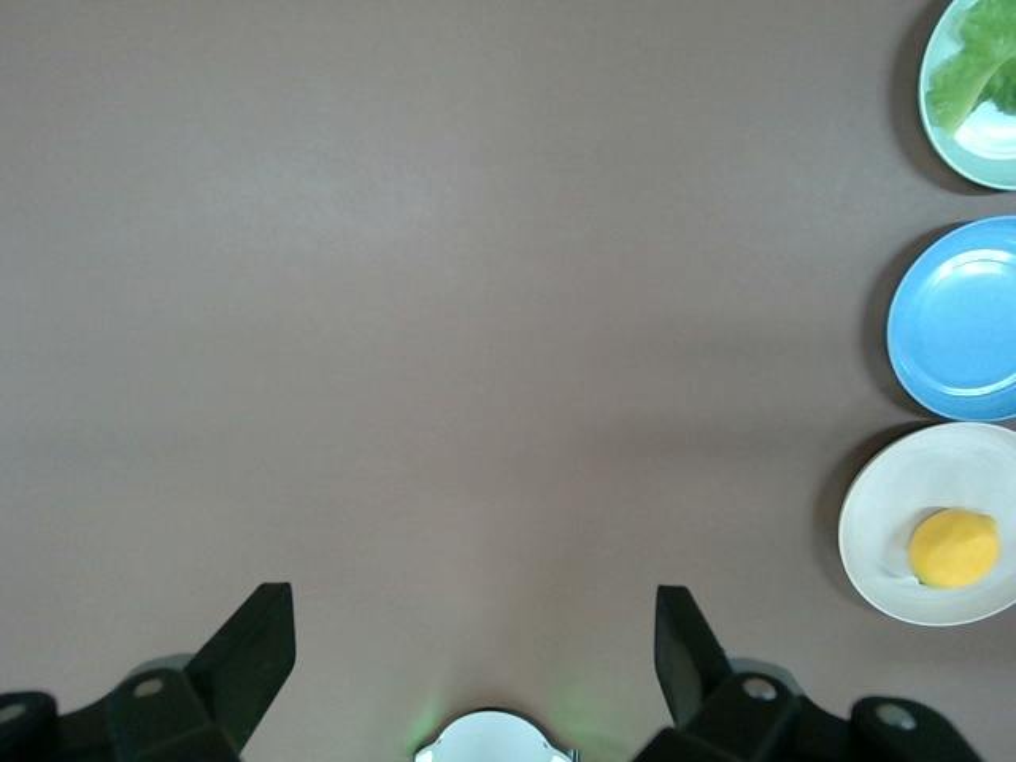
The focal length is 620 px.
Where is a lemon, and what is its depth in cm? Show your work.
Pixel: (953, 548)
Endpoints: (954, 508), (954, 588)
Size in pixels = 588 - 508 = 80 px
Actual size ≈ 8.0 cm
Distance from the camera = focal length × actual size / size in pixels = 620 × 8.0 / 80 = 62.0 cm
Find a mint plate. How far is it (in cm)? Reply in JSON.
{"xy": [972, 156], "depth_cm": 56.1}
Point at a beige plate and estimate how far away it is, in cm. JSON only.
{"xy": [881, 508], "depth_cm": 64.1}
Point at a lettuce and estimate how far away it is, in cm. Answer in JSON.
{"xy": [969, 81], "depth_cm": 54.5}
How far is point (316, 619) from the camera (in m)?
0.714
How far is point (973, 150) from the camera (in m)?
0.560
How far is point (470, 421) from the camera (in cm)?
65.4
